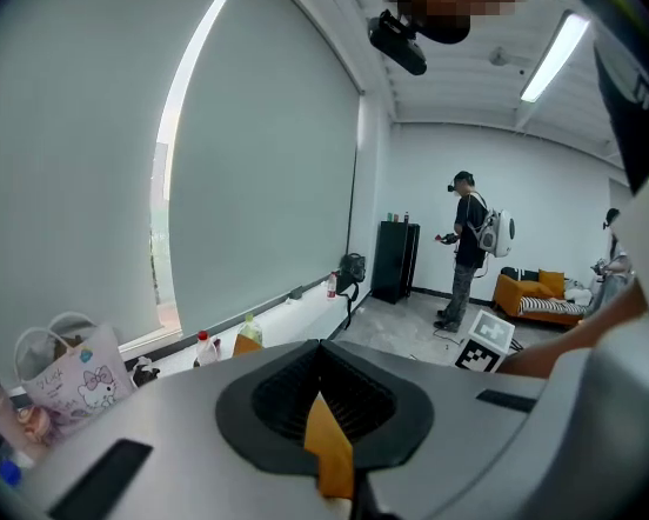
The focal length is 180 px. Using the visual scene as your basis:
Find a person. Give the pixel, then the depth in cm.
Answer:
(469,242), 136.2 cm

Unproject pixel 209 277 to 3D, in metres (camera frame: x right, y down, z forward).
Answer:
(-0.454, 0.072, 0.628)

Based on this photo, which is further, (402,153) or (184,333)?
(402,153)

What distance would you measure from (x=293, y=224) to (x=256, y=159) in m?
0.436

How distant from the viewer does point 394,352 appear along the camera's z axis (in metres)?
1.307

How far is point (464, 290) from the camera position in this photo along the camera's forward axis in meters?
1.454

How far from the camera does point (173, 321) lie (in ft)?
1.958

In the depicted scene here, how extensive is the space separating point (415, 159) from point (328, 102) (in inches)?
73.00

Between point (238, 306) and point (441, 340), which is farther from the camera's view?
point (441, 340)

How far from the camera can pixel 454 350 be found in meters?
1.307

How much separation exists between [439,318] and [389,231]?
47.55 inches

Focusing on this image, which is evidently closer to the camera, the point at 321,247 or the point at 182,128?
the point at 182,128

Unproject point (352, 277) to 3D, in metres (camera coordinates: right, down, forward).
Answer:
(0.269, 0.167, 1.716)

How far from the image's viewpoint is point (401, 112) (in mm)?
2111

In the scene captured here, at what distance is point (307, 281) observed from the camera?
133.6 cm

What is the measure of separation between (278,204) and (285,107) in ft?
1.806

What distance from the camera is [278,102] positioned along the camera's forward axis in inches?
28.07

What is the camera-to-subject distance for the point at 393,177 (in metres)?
2.517
